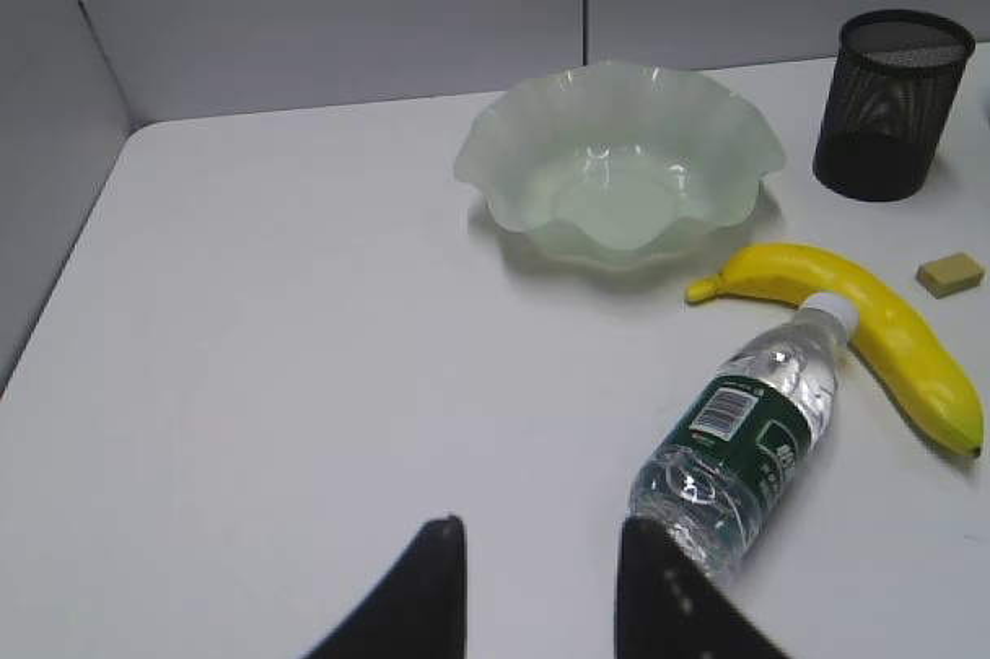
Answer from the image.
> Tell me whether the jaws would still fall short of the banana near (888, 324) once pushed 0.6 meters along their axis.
No.
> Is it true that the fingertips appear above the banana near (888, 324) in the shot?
No.
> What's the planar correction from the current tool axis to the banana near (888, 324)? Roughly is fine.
Right 19 centimeters, then down 6 centimeters.
